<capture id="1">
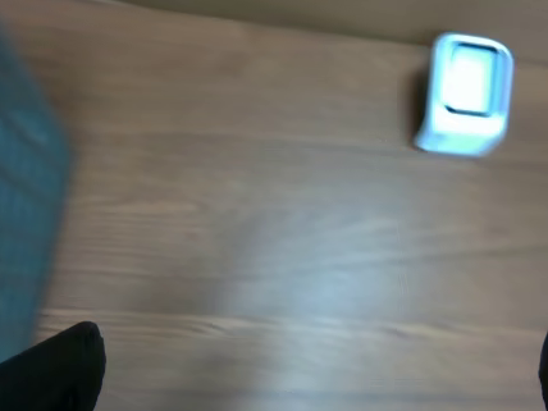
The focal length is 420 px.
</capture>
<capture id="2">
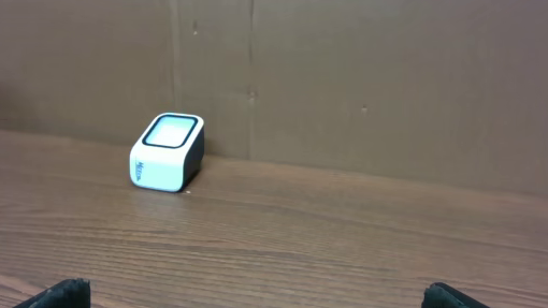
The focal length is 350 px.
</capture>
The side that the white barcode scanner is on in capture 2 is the left.
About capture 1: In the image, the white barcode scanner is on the right.
